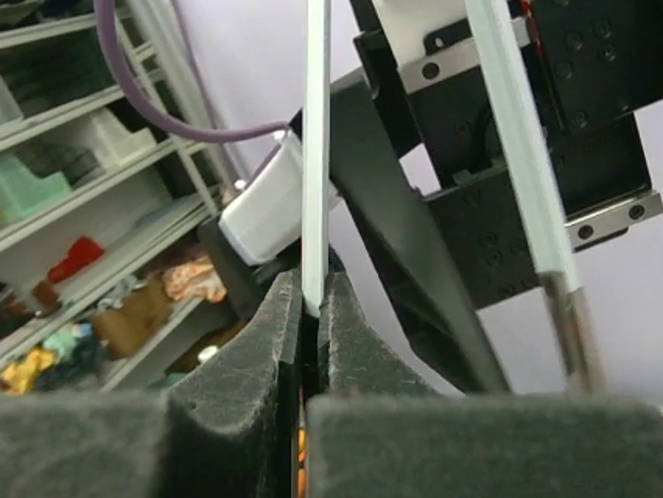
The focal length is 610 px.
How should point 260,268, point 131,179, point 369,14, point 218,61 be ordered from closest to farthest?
point 369,14
point 260,268
point 218,61
point 131,179

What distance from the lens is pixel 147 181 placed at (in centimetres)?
322.7

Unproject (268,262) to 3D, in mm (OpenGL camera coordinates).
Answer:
(-53, -10, -519)

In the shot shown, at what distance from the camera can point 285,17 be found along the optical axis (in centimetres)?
69.2

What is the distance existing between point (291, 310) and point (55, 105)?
2.934 m

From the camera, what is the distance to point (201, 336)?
132.93 inches

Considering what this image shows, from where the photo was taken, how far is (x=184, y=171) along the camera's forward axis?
10.460 ft

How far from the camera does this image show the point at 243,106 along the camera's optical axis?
77.4cm

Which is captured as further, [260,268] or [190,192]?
[190,192]

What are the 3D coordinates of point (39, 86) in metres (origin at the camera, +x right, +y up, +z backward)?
(-1.284, 0.716, -2.651)

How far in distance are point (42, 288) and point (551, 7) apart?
8.185ft

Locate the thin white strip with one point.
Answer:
(315, 59)

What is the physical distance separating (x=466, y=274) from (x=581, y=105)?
0.236ft

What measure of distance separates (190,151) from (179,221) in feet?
1.307

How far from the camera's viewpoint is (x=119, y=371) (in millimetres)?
2461

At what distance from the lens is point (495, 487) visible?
34mm

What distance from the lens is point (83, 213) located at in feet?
9.247

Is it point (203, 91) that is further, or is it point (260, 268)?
point (203, 91)
